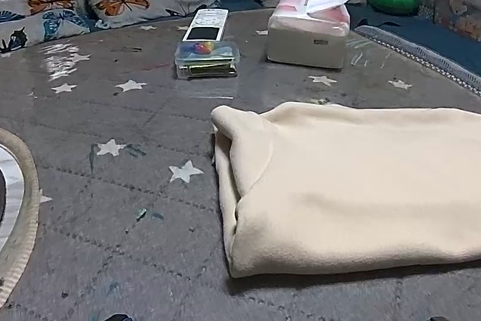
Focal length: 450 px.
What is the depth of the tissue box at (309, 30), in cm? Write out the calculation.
Actual span ≈ 8.6 cm
Endpoints: (268, 25), (347, 36)
Span in the image = √((347 - 268)² + (36 - 25)²) = 80 px
Depth = focal length · actual span / span in the image = 450 · 8.6 / 80 = 48.4 cm
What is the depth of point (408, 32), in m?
1.761
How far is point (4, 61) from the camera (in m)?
0.471
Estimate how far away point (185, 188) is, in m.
0.290
